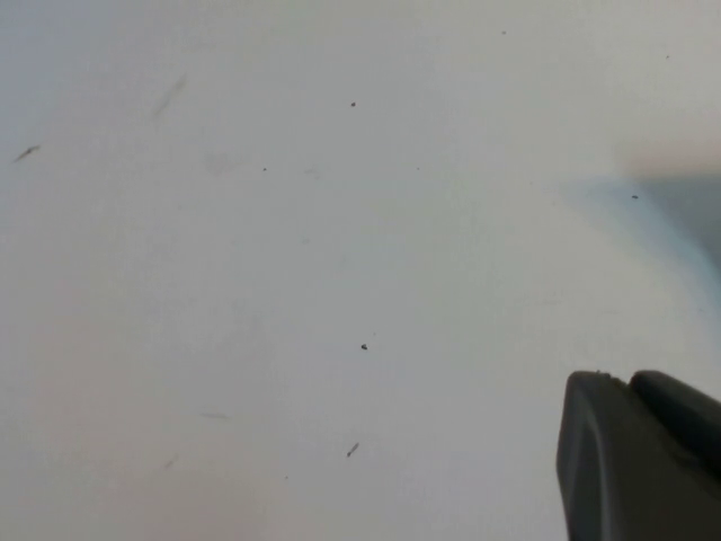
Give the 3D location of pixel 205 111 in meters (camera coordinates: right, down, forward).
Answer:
(-0.102, -0.114, 0.463)

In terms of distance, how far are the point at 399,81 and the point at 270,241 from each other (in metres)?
0.184

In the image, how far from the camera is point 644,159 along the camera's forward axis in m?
0.392

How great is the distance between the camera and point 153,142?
43.7 centimetres

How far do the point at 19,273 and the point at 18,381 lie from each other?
70 millimetres

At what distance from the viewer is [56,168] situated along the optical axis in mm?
422

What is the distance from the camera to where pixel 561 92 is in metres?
0.454

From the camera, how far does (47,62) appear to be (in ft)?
1.701

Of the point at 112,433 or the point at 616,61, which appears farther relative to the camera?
the point at 616,61

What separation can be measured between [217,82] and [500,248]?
258 mm

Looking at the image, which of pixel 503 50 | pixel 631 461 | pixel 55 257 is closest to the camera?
pixel 631 461

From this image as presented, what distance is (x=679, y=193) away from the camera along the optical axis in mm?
372

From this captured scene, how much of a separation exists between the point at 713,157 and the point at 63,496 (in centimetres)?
37.5

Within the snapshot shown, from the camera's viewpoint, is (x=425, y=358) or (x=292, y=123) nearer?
(x=425, y=358)

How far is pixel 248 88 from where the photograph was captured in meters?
0.484

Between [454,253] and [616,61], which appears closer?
[454,253]

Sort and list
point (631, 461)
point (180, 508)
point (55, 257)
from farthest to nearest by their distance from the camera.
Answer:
point (55, 257), point (180, 508), point (631, 461)

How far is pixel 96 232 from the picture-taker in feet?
1.249

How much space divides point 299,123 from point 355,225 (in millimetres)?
115

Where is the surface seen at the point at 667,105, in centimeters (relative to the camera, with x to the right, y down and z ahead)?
(19.5, -11.0, 43.1)

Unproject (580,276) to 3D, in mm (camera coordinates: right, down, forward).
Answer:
(108, -1, 330)

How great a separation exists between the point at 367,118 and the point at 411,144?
0.140ft

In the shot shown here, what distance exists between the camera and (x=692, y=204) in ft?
1.197
